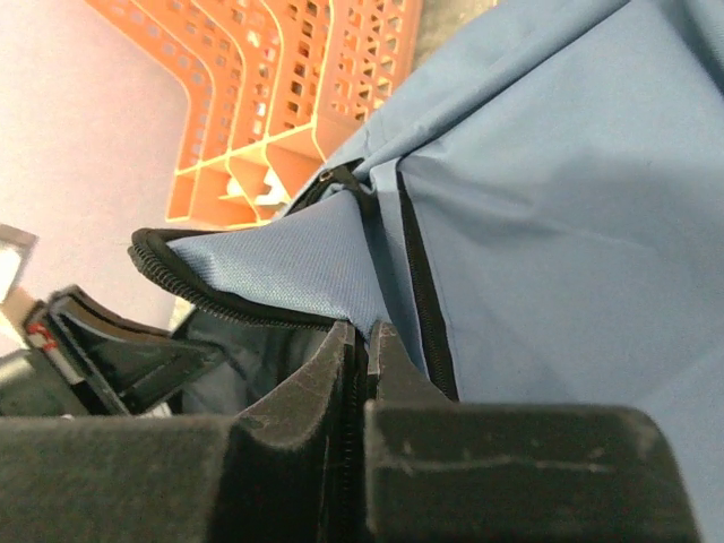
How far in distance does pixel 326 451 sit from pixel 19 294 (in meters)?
0.351

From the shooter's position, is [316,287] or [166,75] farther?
[166,75]

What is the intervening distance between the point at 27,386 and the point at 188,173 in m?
0.341

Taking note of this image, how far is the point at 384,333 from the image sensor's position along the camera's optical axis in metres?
0.124

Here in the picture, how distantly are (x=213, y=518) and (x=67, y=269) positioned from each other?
810 mm

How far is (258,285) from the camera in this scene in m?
0.180

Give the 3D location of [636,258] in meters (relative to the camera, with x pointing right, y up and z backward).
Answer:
(0.116, 0.006, -0.199)

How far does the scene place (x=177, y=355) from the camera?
0.383 meters

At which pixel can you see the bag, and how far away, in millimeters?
(637, 226), 199 millimeters

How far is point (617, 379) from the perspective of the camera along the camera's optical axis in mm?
195

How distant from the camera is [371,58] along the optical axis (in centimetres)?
41.4

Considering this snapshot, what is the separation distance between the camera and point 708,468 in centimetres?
16.9

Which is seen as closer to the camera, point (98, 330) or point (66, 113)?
point (98, 330)

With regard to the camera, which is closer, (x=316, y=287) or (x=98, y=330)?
(x=316, y=287)

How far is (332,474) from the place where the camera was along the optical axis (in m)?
0.061

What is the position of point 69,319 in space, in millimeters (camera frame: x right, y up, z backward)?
(-196, -32, -339)

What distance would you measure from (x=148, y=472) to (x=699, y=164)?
213 millimetres

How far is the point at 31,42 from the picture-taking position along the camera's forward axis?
2.035 ft
